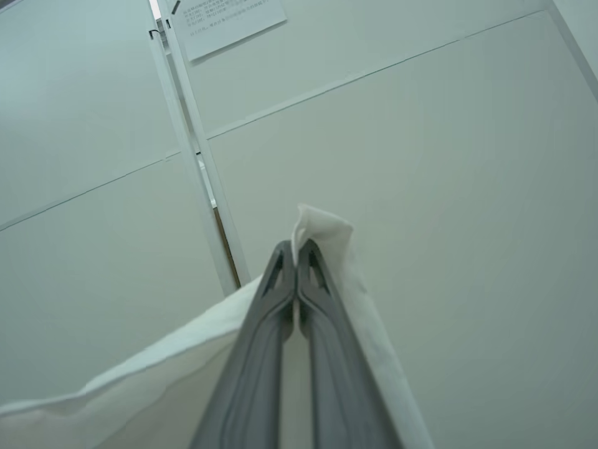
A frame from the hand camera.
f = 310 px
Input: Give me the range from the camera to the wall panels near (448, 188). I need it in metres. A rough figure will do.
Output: Approximately 0.77 metres
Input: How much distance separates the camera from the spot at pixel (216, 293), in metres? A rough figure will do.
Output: Approximately 0.81 metres
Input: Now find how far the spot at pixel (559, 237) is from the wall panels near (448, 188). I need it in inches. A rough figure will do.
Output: Approximately 11 inches
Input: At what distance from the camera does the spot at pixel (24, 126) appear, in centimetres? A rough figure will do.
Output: Approximately 94 centimetres
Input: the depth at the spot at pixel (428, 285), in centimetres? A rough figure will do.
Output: Approximately 74 centimetres
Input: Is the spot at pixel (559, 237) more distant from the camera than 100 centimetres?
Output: Nope
